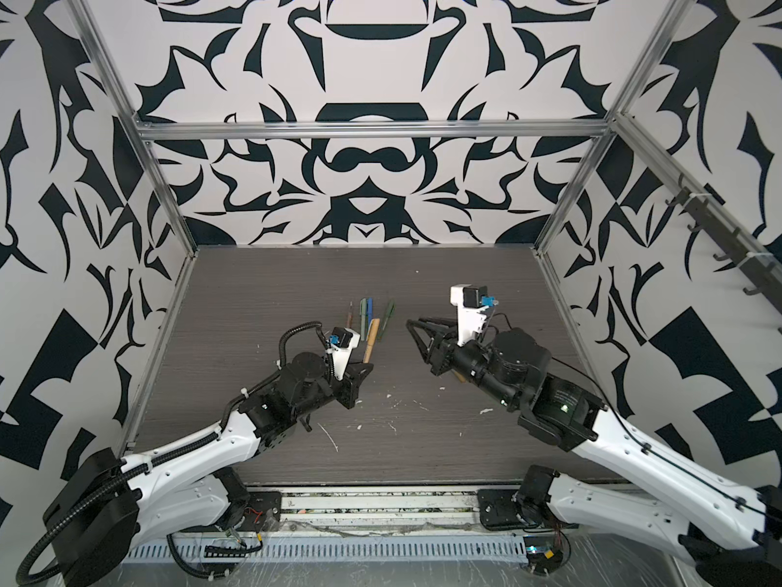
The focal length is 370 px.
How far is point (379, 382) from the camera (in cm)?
93.4
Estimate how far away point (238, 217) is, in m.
1.203
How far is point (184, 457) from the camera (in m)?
0.476
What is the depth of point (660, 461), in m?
0.442
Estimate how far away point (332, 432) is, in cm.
85.8
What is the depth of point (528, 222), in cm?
122.0
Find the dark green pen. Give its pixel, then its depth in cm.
(388, 313), 106.5 cm
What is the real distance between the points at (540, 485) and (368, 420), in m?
0.366
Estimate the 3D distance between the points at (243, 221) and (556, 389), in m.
1.022
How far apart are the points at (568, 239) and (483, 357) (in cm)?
81.4
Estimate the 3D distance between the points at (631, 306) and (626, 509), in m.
0.525
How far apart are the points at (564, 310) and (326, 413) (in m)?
0.797
